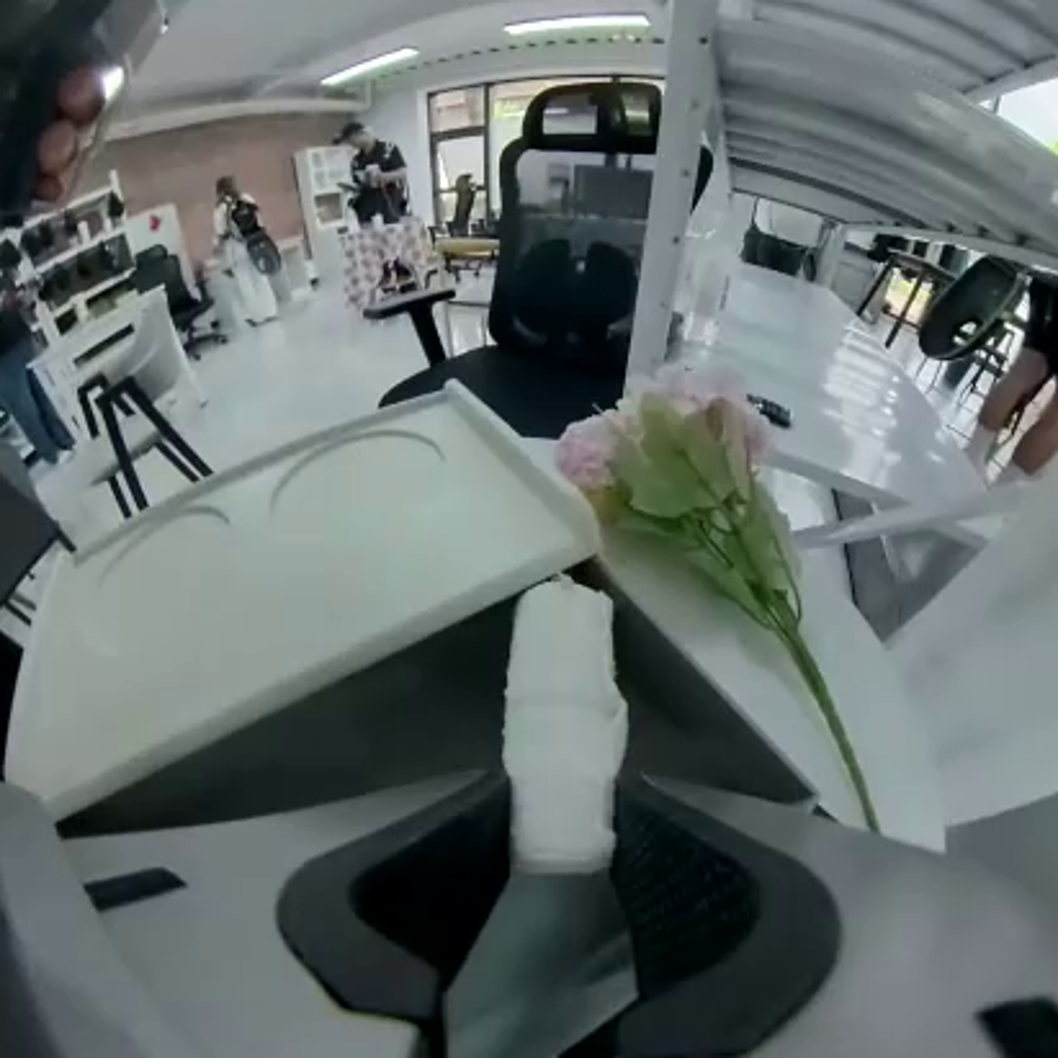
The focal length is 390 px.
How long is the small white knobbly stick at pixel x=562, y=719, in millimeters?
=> 84 mm or so.
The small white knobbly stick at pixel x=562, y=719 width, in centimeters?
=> Something like 3.5 cm.
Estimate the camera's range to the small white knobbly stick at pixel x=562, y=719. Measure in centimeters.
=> Close to 10.6 cm.
